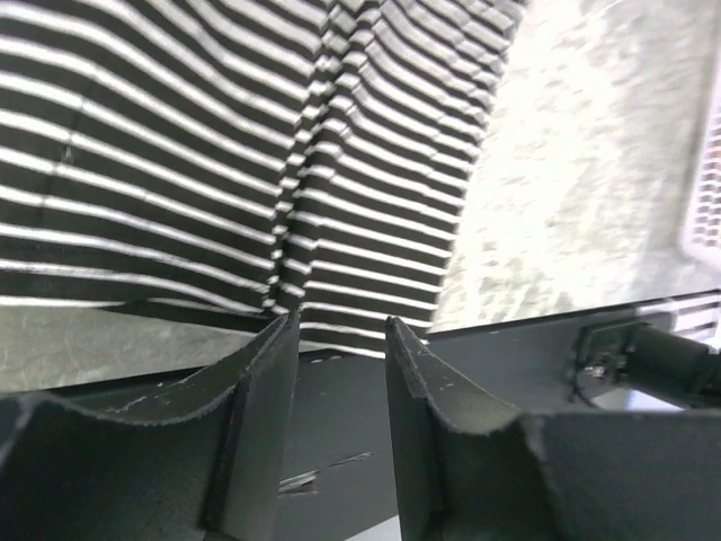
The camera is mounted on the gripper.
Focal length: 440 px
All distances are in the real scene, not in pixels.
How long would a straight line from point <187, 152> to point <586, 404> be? approximately 399 mm
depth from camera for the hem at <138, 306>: approximately 166 mm
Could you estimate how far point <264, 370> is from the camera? approximately 99 mm
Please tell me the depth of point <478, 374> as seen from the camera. approximately 303 mm
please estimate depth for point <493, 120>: approximately 259 mm
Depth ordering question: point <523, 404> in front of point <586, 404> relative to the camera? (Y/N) Y
